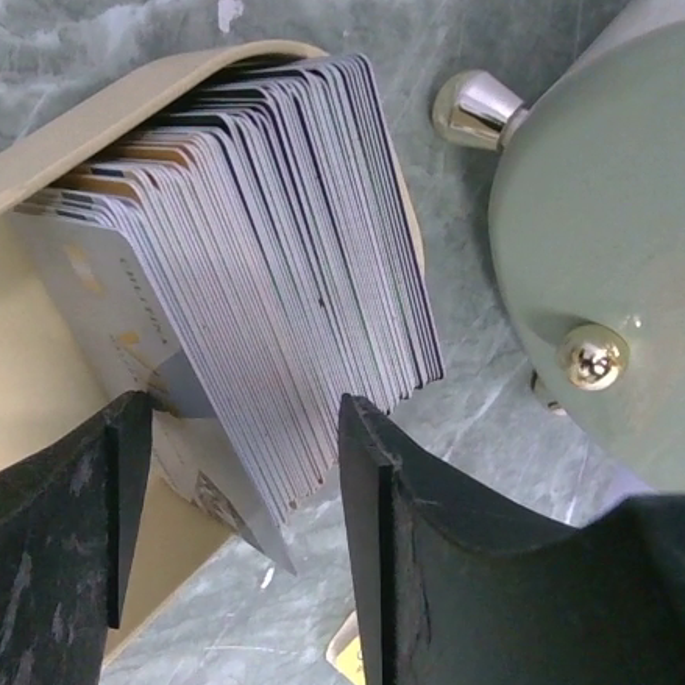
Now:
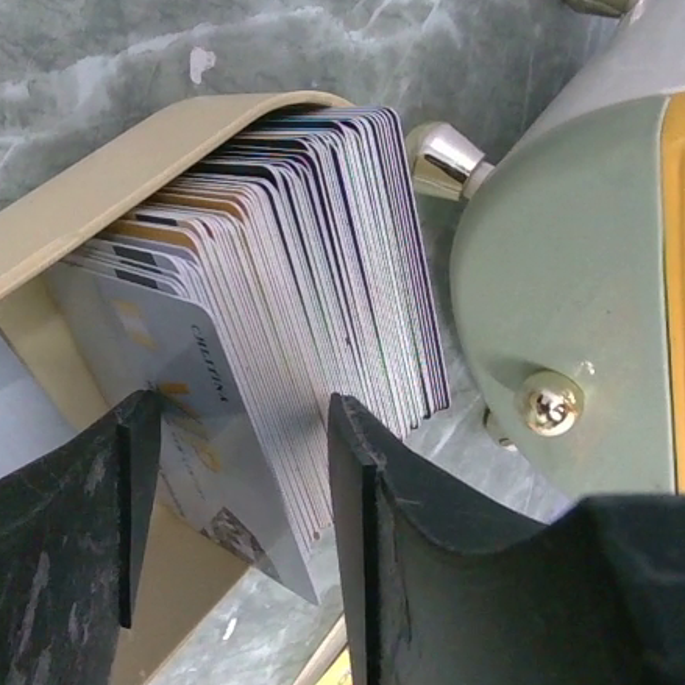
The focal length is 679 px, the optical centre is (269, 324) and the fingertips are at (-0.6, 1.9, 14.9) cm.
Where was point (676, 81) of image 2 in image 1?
out of view
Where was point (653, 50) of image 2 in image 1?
out of view
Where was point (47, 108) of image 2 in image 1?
[78, 56]
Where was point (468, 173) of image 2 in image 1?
[505, 121]
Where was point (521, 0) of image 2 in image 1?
out of view
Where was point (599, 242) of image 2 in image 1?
[637, 183]
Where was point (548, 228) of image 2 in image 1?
[583, 171]
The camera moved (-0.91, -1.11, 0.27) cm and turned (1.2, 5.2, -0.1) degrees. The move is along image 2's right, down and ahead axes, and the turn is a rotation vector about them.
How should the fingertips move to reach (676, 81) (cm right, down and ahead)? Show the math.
Same point in image 1: out of view, so can't triangulate
Depth ≈ 15.1 cm
Right of the camera ≈ 9.2 cm
Down from the camera ≈ -5.5 cm
Offset = (right, down, depth) - fingertips = (9.2, -5.5, 15.1) - (-0.6, 1.9, 14.9) = (9.8, -7.4, 0.2) cm
Is that point where the fingertips would close? no
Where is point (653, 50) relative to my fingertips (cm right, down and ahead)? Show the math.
Same point in image 1: out of view, so can't triangulate
Depth ≈ 17.4 cm
Right of the camera = (x - centre x) * depth / focal length = (653 - 269) * 17.4 / 679 = 9.8 cm
Down from the camera = (y - centre y) * depth / focal length = (50 - 324) * 17.4 / 679 = -7.0 cm
Offset = (right, down, depth) - fingertips = (9.8, -7.0, 17.4) - (-0.6, 1.9, 14.9) = (10.4, -8.9, 2.5) cm
Is that point where the fingertips would close? no
